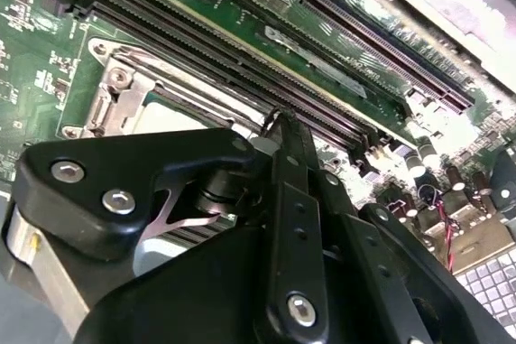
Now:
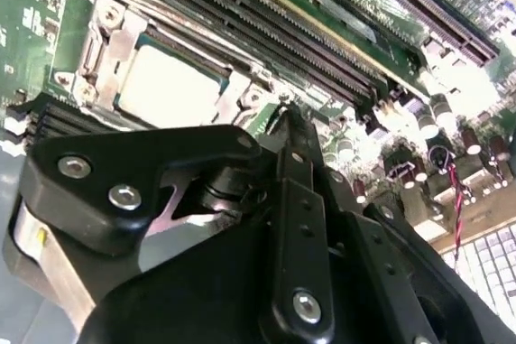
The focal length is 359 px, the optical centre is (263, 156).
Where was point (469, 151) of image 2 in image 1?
[454, 188]
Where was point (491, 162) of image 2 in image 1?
[474, 196]
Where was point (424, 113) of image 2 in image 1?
[411, 154]
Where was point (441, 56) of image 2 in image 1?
[424, 105]
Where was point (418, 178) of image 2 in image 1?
[409, 214]
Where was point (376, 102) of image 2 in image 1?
[368, 147]
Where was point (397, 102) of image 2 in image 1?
[386, 147]
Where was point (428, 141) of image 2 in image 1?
[416, 179]
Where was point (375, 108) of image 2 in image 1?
[367, 153]
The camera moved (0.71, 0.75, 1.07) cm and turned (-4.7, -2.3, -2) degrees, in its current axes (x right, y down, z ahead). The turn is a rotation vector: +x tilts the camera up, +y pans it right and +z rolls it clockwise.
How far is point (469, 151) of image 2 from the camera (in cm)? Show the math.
Match in image 1: (454, 188)
Lens distortion: small
Corrected for the turn = (454, 188) rotated by (4.7, 2.3, 2) degrees = (471, 166)
Parallax in y = 166 − 151 = 15 px
Pixels from centre = 166 − 156 = 10 px
Depth = (focal length × move down − pixels from centre × move ahead) ÷ parallax = (359 × 0.75 − 10 × 1.07) ÷ 15 = (269.25 − 10.7) ÷ 15 = 258.55 ÷ 15 = 17.2 cm
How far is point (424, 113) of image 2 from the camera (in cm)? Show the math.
Match in image 1: (411, 154)
Lens distortion: small
Corrected for the turn = (411, 154) rotated by (4.7, 2.3, 2) degrees = (429, 130)
Parallax in y = 130 − 113 = 17 px
Pixels from centre = 130 − 156 = -26 px
Depth = (focal length × move down − pixels from centre × move ahead) ÷ parallax = (359 × 0.75 − (-26) × 1.07) ÷ 17 = (269.25 − (-27.82)) ÷ 17 = 297.07 ÷ 17 = 17.5 cm
